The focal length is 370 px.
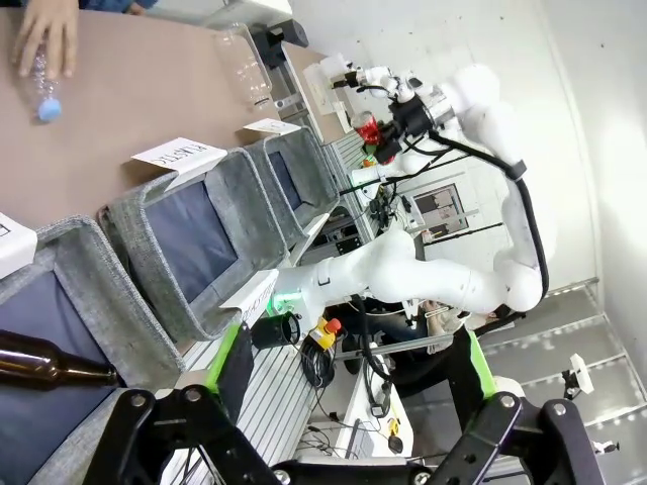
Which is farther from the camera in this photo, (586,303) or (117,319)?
(586,303)

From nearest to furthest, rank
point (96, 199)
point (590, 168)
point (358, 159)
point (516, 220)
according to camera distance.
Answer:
point (96, 199)
point (516, 220)
point (358, 159)
point (590, 168)

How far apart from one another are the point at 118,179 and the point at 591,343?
157.32 inches

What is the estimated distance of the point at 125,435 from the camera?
0.075 meters

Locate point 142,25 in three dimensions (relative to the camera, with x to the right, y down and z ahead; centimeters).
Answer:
(-35.5, -43.6, 56.3)

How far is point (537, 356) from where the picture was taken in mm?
3113

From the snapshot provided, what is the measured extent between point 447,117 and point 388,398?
101.0 cm

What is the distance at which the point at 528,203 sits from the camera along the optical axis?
0.643 meters

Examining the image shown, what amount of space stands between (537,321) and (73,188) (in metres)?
4.130

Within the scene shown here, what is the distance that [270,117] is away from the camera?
964 millimetres

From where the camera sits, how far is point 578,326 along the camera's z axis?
314.2 cm

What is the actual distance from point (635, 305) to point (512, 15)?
288.7 cm

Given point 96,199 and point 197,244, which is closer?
point 96,199

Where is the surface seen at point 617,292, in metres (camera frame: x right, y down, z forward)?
(2.906, 0.439, 2.783)

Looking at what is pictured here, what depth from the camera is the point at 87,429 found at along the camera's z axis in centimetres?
31.9

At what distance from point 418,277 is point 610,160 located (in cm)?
285.0

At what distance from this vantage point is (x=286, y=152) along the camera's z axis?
0.954 m

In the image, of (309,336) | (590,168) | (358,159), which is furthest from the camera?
(590,168)

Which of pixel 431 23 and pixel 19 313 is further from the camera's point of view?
pixel 431 23

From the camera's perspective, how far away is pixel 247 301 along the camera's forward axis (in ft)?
1.794

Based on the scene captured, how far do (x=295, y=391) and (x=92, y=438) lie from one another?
728 millimetres

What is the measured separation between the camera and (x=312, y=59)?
196.4 cm

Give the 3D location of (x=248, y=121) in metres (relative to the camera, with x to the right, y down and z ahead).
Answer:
(-0.185, -0.311, 0.855)
